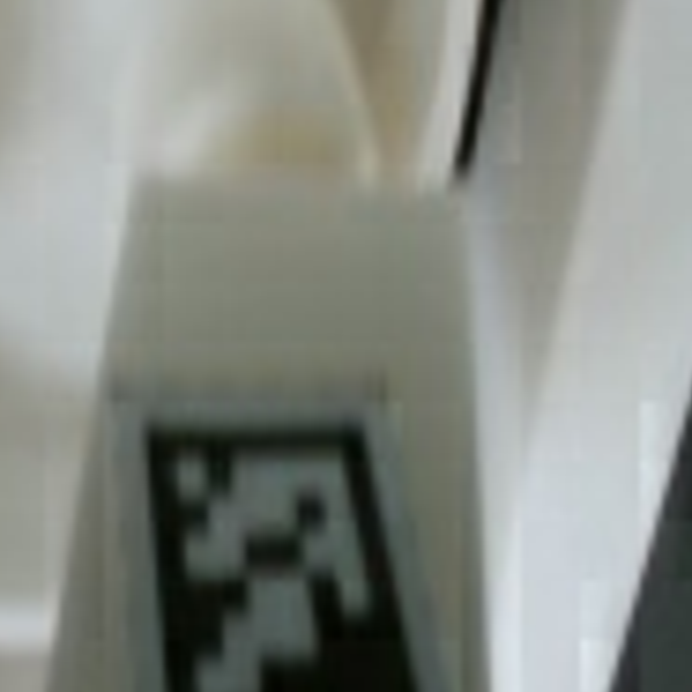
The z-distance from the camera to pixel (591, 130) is 14.6 centimeters.
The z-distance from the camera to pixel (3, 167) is 14.8 centimeters.
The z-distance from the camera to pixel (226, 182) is 11.3 centimeters.
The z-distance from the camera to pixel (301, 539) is 9.6 centimeters.
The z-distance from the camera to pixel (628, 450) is 16.6 centimeters.
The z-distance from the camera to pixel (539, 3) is 15.7 centimeters.
